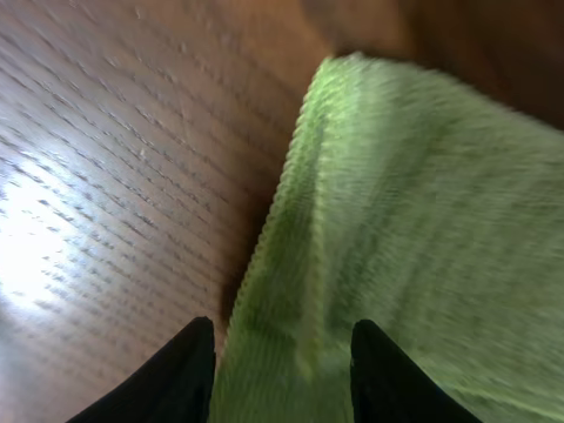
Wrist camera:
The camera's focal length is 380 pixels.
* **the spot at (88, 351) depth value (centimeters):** 10
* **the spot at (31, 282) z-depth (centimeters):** 9
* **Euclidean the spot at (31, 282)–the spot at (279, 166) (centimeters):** 7
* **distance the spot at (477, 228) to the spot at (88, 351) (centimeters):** 11
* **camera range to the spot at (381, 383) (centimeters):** 7
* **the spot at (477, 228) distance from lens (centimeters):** 10
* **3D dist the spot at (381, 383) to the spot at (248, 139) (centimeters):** 6
